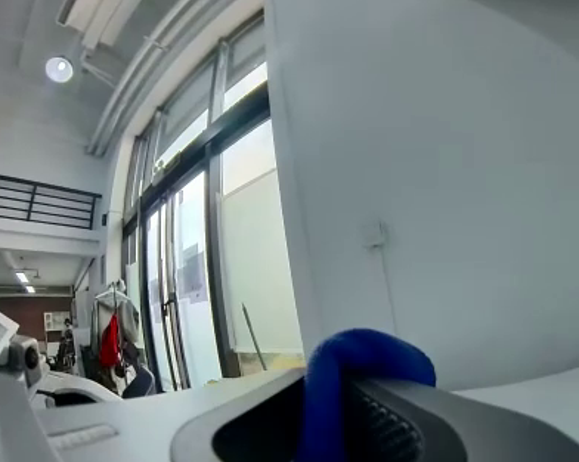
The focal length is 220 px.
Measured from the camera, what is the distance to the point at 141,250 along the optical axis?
2.642 meters

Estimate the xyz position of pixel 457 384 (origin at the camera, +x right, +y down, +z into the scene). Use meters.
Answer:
(0.501, 0.463, 0.471)

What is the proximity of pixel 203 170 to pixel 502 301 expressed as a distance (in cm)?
217.7

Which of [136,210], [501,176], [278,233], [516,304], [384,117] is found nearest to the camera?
[516,304]

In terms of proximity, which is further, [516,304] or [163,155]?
[163,155]

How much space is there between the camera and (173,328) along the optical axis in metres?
1.964

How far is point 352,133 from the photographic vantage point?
861 millimetres

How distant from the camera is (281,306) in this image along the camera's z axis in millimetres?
1285

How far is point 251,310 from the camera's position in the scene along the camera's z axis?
56.59 inches

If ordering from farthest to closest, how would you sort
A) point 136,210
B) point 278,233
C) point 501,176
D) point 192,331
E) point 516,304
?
point 136,210, point 192,331, point 278,233, point 501,176, point 516,304

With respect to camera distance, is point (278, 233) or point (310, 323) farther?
point (278, 233)

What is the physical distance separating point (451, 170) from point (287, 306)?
3.467 ft

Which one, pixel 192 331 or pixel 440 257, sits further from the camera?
pixel 192 331

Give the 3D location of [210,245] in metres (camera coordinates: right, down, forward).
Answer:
(-0.602, 0.104, 1.699)

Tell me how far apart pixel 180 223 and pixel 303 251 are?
5.607 ft

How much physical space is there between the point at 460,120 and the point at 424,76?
25.3 cm

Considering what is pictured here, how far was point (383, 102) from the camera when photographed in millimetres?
797

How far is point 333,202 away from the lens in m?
0.862

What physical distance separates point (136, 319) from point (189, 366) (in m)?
1.178

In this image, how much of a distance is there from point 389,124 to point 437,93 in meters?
0.222

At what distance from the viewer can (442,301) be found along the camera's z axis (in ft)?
1.853

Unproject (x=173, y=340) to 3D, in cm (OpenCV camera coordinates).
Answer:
(-115.9, 102.1, 195.5)

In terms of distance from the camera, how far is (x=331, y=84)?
96.8cm
